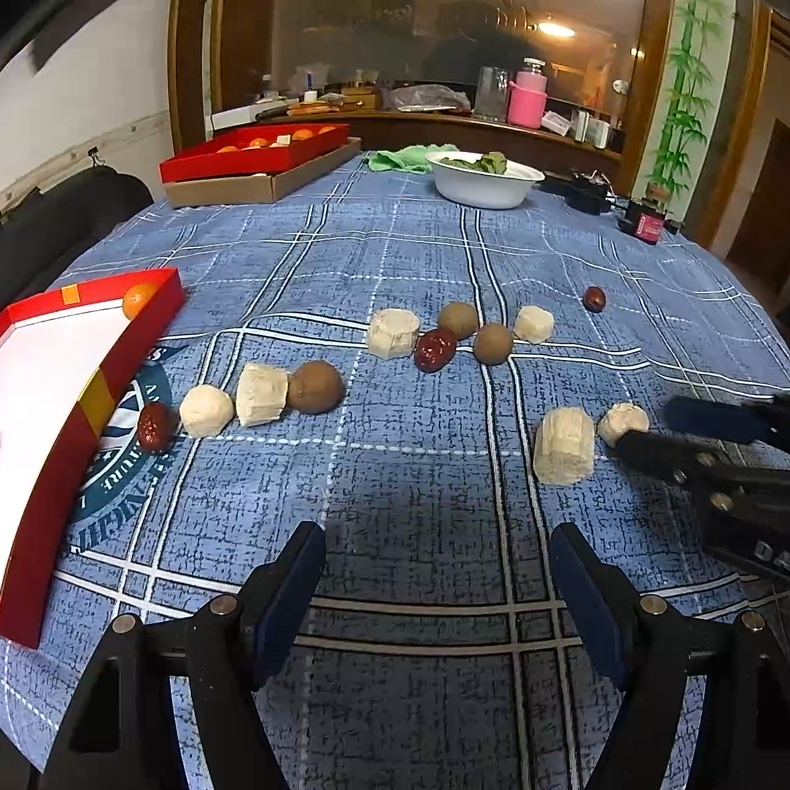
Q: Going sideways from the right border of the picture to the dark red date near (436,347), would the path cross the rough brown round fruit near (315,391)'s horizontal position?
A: no
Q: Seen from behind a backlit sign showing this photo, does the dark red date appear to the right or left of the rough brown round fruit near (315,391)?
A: left
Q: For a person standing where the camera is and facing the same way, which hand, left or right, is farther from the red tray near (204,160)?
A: right
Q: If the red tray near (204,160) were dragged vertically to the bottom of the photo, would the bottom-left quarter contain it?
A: yes
